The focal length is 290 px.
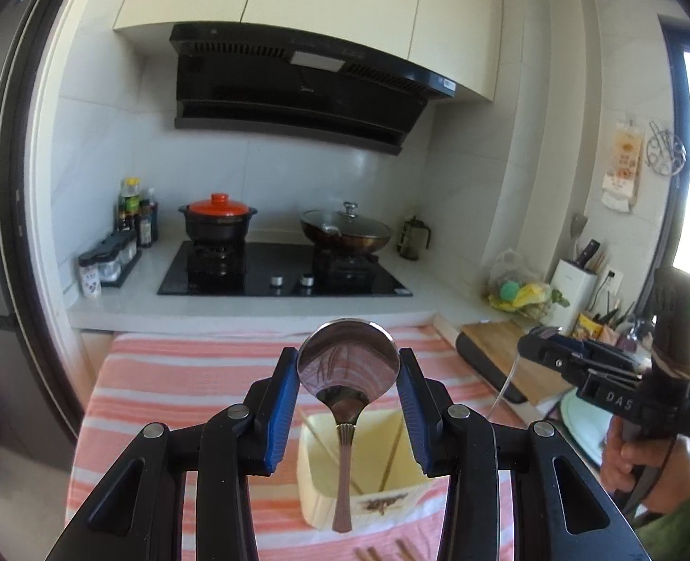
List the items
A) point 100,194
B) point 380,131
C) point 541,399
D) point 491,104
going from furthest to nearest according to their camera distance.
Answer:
point 380,131
point 491,104
point 100,194
point 541,399

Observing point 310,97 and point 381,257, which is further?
point 381,257

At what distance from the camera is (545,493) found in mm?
40

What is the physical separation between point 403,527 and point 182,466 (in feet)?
1.357

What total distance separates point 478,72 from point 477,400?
3.399 feet

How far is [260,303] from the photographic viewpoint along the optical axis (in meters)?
0.711

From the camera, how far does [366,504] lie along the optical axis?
0.262m

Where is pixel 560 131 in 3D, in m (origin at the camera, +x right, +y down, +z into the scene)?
(0.778, -0.539, 0.745)

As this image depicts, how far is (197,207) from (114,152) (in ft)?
1.301

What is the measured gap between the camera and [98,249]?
0.578 metres

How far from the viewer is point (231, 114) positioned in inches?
33.28

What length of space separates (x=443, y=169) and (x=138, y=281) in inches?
47.04

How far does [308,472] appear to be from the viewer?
10.76 inches

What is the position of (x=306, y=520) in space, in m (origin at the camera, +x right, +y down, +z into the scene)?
(-0.053, 0.325, 0.297)

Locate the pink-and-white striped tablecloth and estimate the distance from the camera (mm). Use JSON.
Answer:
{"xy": [183, 375], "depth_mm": 497}

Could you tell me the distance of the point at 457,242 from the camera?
1072 millimetres

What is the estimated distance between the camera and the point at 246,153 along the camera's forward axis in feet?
3.294

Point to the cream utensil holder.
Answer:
[368, 489]

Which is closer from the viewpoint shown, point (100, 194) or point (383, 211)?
point (100, 194)
